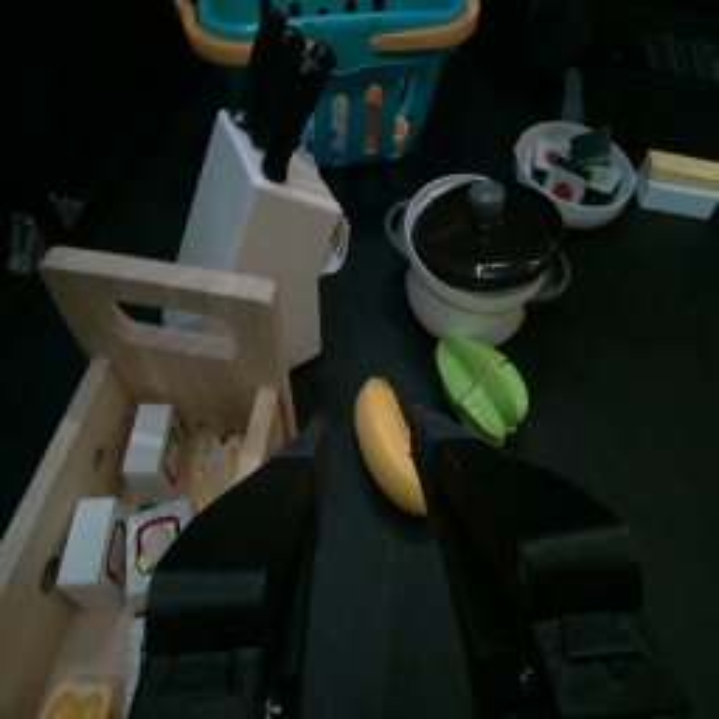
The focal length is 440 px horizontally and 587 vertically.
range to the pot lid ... 296 mm
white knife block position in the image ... x=248, y=198
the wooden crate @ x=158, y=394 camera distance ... 260 mm
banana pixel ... x=391, y=445
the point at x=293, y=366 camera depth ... 315 mm
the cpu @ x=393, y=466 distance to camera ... cpu not visible
